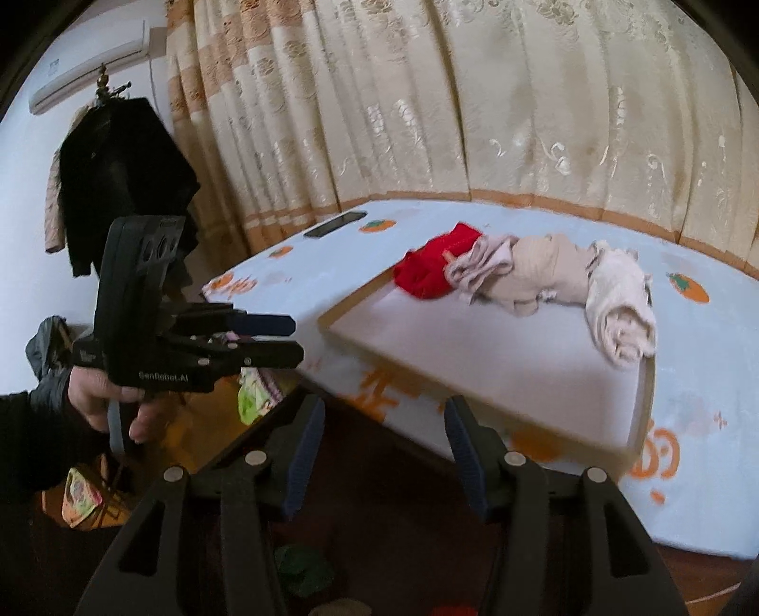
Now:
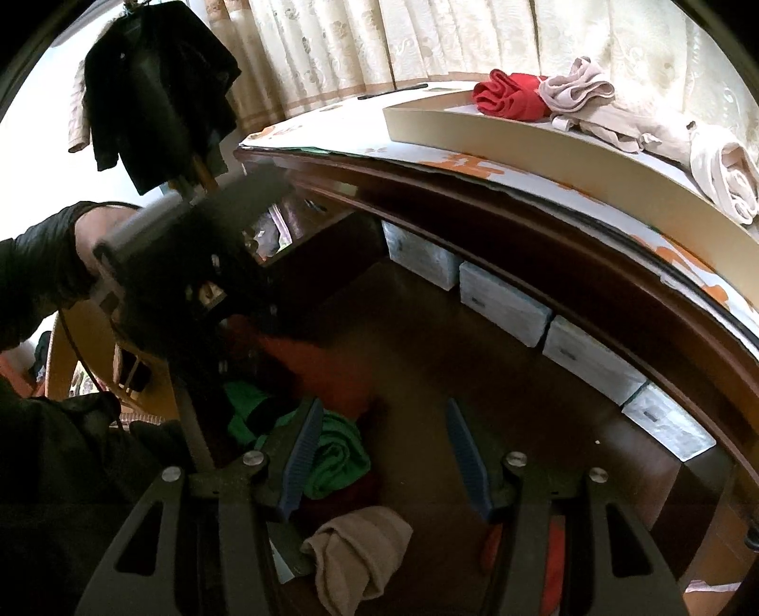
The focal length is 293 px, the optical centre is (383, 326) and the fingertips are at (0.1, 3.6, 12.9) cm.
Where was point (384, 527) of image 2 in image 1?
[352, 608]
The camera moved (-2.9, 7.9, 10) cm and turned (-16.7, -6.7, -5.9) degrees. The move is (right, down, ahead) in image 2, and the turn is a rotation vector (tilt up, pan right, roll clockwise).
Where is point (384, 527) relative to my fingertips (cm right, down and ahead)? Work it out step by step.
In image 1: (352, 608)
Lens distortion: too large to triangulate
Depth ≈ 14.9 cm
Right of the camera ≈ 0.1 cm
Down from the camera ≈ 12.4 cm
From the fingertips = (right, down, depth) − fingertips = (0.1, 12.4, 14.9) − (0.1, 3.6, 12.9) = (0.0, 8.8, 2.0) cm
Between the fingers? no
